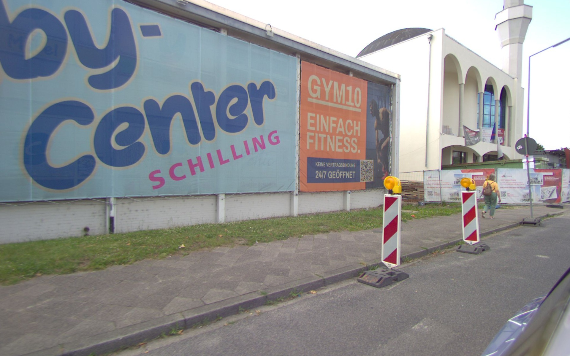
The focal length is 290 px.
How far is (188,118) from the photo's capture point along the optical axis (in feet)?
34.5

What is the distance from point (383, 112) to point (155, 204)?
1357 cm

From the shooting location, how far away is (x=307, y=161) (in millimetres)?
13999

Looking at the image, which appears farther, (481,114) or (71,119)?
(481,114)

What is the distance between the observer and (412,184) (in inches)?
872

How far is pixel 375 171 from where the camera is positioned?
17250 mm

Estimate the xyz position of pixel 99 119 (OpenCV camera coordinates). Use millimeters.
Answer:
(-5450, -1609, 8860)

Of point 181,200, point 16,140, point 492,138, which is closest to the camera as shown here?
point 16,140

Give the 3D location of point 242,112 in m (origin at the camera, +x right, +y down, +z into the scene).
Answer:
(-1.57, -2.40, 11.82)

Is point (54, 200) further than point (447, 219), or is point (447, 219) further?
point (447, 219)

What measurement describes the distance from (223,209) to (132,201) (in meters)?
3.21

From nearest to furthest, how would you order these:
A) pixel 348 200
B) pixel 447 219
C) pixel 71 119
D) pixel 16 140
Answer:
pixel 16 140 → pixel 71 119 → pixel 447 219 → pixel 348 200

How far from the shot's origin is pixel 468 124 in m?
28.8

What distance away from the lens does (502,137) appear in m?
32.2

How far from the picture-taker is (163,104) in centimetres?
1002

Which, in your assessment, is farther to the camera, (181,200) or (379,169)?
(379,169)

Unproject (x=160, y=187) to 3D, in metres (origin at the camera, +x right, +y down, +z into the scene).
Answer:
(-4.10, 0.40, 10.02)

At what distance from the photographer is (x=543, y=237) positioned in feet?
24.2

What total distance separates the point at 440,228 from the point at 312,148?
7257 mm

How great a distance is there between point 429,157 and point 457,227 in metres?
15.3

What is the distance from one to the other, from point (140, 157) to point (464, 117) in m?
29.7

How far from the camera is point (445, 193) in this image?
54.3 ft

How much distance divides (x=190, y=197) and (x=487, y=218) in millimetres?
10555
